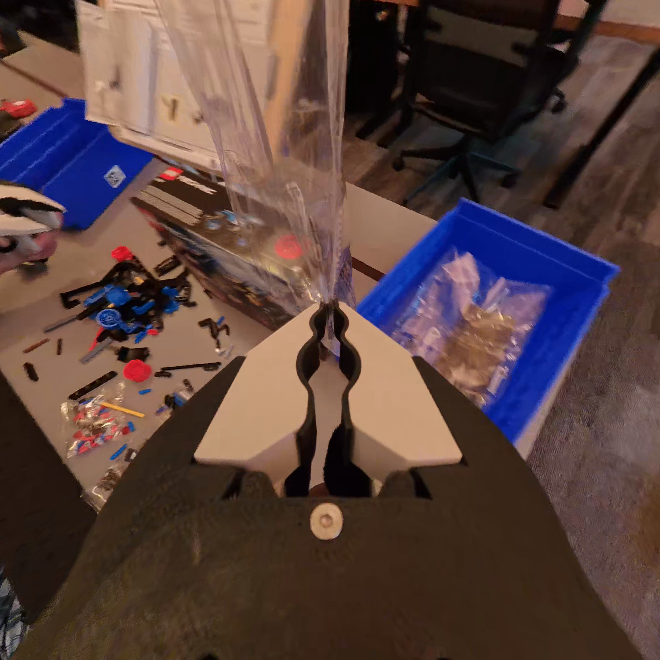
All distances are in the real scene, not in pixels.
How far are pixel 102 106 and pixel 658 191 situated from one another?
2.294 meters

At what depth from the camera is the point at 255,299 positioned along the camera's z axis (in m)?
0.352

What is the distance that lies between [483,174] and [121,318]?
73.93 inches

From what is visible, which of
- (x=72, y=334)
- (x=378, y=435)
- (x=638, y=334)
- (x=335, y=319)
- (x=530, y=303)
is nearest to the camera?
(x=378, y=435)

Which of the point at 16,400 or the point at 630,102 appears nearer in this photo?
the point at 16,400

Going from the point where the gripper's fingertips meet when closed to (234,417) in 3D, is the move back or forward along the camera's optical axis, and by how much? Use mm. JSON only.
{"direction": "back", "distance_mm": 80}

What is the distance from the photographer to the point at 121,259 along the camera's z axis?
52.7 centimetres

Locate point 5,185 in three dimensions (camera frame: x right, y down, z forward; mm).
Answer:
(-446, -198, 380)

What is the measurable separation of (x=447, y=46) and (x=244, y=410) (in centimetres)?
145.5

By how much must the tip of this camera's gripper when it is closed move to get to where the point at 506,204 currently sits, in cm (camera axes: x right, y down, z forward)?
(93.5, -65.0, 131.8)

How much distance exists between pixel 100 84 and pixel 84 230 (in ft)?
0.954

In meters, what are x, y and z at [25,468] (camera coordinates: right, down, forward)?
(-0.405, 0.184, 0.368)

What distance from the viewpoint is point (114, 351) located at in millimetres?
456

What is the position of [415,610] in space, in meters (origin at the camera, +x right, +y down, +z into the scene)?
(0.012, 0.040, 0.040)

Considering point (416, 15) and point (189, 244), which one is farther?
point (416, 15)

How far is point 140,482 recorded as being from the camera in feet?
0.192

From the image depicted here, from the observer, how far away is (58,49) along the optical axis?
3.198 feet

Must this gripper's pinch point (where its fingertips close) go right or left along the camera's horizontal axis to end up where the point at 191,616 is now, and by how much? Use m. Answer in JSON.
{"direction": "left", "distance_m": 0.020}

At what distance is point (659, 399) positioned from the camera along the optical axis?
101.6 centimetres

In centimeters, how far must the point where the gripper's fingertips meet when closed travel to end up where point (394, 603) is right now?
12.5

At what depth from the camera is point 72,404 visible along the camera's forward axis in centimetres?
42.0

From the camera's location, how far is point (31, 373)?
44.4cm

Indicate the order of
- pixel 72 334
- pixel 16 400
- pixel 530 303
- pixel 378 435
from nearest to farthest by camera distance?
pixel 378 435, pixel 530 303, pixel 16 400, pixel 72 334

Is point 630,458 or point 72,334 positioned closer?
point 72,334

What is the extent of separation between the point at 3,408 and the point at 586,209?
2.177 m

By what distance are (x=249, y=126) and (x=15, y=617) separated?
708mm

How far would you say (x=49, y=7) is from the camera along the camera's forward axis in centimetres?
292.9
